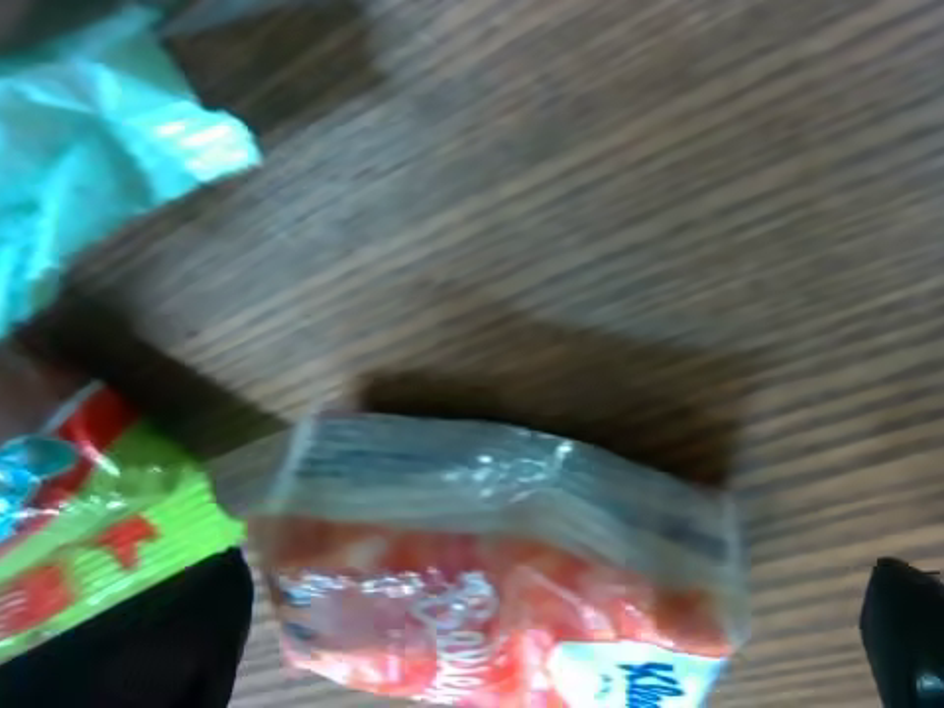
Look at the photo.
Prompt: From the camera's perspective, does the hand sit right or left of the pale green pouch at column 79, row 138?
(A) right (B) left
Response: A

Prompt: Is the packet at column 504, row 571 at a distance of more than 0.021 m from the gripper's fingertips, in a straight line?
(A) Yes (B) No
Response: B

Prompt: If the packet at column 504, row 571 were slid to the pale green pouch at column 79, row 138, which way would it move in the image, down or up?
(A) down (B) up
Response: B

